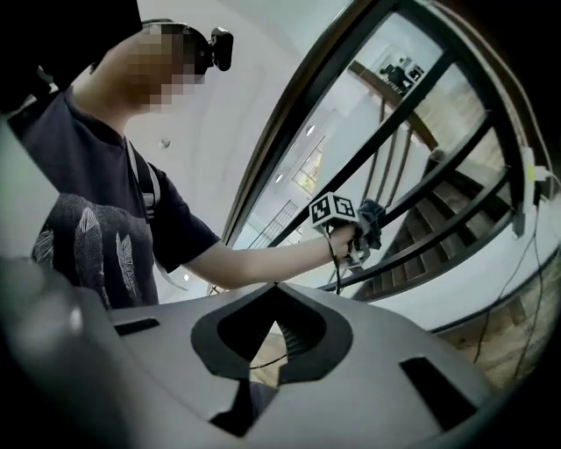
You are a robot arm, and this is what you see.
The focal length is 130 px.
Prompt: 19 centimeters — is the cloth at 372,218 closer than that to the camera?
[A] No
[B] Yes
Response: [A]

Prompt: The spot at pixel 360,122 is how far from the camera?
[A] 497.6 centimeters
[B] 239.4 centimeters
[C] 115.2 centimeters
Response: [C]

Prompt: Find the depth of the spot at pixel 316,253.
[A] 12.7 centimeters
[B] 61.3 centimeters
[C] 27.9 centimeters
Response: [C]

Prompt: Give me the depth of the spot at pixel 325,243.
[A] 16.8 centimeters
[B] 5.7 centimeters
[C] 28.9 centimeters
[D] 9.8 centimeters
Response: [C]

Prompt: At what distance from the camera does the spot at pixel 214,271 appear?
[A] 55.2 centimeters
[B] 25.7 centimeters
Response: [B]

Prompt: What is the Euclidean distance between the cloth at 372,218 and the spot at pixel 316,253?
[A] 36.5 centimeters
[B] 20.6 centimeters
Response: [B]

